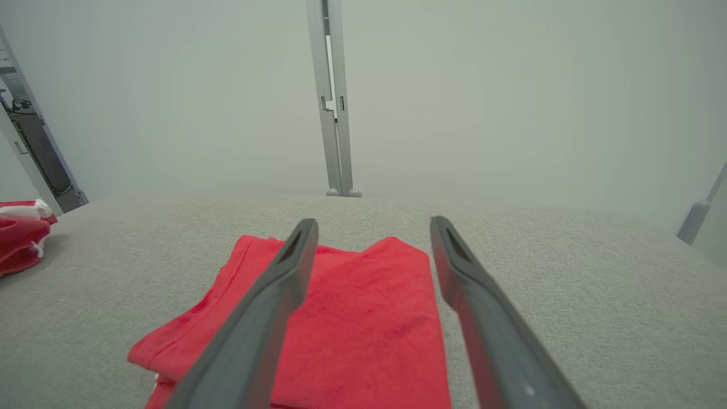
Checking: how far is the red garment at (x=363, y=317) from my camera right now in metres?
Answer: The red garment at (x=363, y=317) sits 0.221 metres from the camera.
What distance is the spot at pixel (x=577, y=204) from the camera at in metres?
Answer: The camera is separated from the spot at pixel (x=577, y=204) by 0.743 metres.
how far away is the spot at pixel (x=187, y=280) from the red garment at (x=363, y=317)
Give it in metres.
Answer: The vector from the red garment at (x=363, y=317) to the spot at pixel (x=187, y=280) has a length of 0.217 metres.
am i right that the spot at pixel (x=351, y=129) is further from camera than the spot at pixel (x=187, y=280)
Answer yes or no.
Answer: Yes.
Compare the depth of the spot at pixel (x=530, y=158) and the spot at pixel (x=513, y=262); which is closer to the camera?
Answer: In the depth comparison of the spot at pixel (x=530, y=158) and the spot at pixel (x=513, y=262), the closer one is the spot at pixel (x=513, y=262).
Say the depth of the spot at pixel (x=234, y=339). Give it in metres.
Answer: The camera depth at the spot at pixel (x=234, y=339) is 0.062 metres.
What distance is the spot at pixel (x=184, y=95) from the camera at in metres?
Answer: In this image, the depth of the spot at pixel (x=184, y=95) is roughly 0.799 metres.
